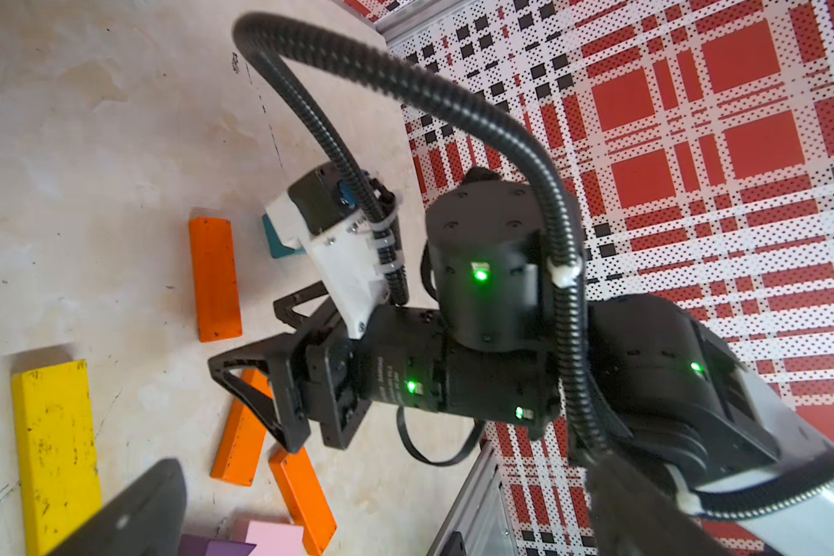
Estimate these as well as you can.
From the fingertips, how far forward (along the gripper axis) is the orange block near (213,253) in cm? 22.0
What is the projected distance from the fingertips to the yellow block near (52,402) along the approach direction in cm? 9.5
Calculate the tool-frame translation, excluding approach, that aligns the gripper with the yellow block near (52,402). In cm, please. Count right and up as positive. (-17.1, -7.6)
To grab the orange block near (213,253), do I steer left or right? left
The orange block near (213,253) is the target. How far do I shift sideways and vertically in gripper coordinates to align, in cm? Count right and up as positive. (-13.2, -6.1)
